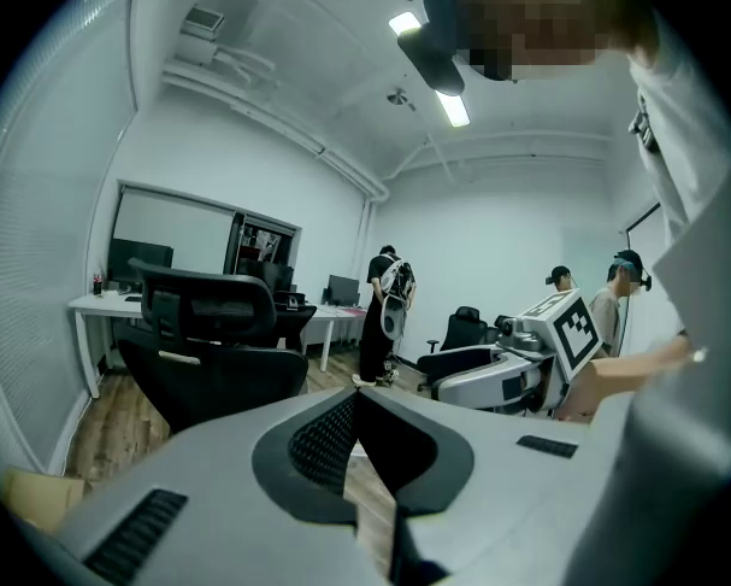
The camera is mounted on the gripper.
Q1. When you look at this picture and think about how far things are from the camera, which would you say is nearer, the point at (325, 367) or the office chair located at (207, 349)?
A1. The office chair located at (207, 349)

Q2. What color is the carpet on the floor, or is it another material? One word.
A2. Wood

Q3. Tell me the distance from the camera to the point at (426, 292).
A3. 9.0 ft

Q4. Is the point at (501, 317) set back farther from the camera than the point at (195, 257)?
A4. Yes

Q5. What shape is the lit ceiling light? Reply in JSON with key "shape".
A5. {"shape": "rectangle"}

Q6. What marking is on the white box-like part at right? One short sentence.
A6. It has a black-and-white square fiducial marker pattern.

